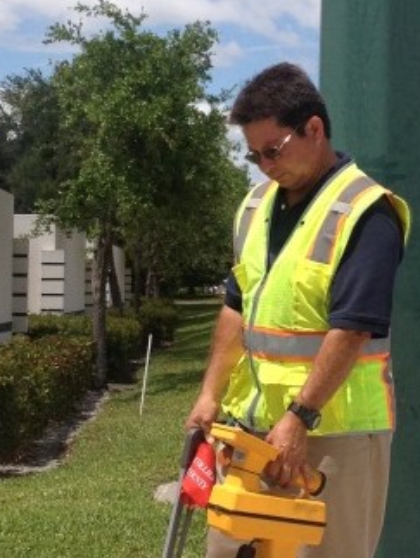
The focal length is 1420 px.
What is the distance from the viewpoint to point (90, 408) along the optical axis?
70.0ft

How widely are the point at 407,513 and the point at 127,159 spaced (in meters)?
18.8

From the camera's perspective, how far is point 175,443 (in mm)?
13826

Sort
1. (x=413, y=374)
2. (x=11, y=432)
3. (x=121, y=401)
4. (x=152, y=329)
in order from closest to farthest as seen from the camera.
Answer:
(x=413, y=374)
(x=11, y=432)
(x=121, y=401)
(x=152, y=329)

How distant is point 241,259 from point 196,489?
67 cm

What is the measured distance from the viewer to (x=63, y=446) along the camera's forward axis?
1604 centimetres

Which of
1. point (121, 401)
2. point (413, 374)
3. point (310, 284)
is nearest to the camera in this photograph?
point (310, 284)

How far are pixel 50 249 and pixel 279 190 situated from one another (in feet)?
89.8

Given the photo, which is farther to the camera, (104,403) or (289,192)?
(104,403)

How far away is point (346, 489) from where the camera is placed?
147 inches

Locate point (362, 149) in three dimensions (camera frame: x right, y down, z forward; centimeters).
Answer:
(52, -44, 486)

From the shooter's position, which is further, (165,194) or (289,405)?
(165,194)

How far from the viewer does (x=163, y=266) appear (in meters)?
52.9

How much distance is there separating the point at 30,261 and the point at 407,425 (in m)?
24.7

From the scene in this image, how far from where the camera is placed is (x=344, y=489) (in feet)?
12.3

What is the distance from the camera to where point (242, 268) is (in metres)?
3.95

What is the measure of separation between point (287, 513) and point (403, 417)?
136 cm

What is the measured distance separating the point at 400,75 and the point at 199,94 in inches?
744

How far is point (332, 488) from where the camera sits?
3.74 m

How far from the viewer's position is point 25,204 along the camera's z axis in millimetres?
45531

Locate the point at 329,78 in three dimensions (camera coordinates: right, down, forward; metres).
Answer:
(0.42, -0.70, 4.98)

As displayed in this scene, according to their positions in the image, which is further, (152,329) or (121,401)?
(152,329)

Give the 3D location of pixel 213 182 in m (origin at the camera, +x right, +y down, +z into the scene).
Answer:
(0.06, -1.66, 24.42)
